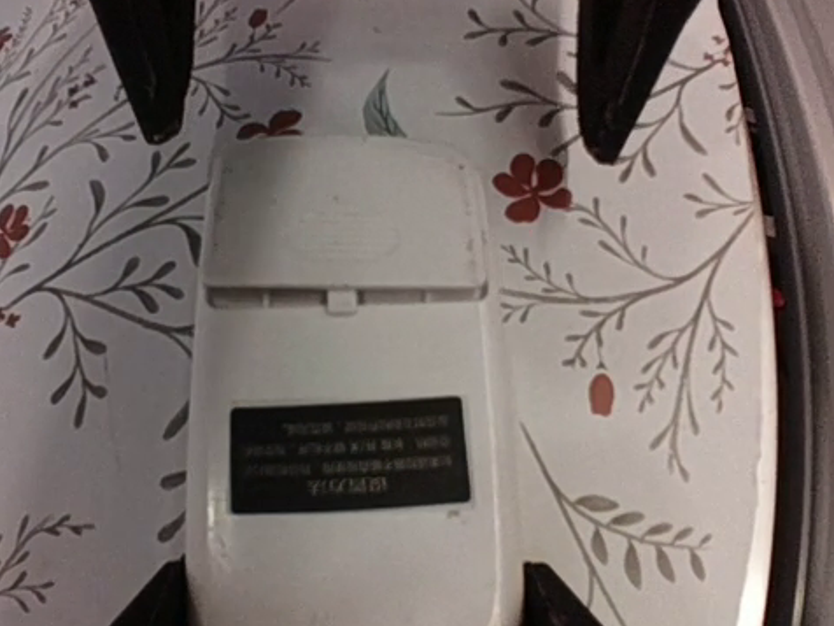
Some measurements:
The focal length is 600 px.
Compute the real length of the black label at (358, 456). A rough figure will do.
Somewhere around 4 centimetres.
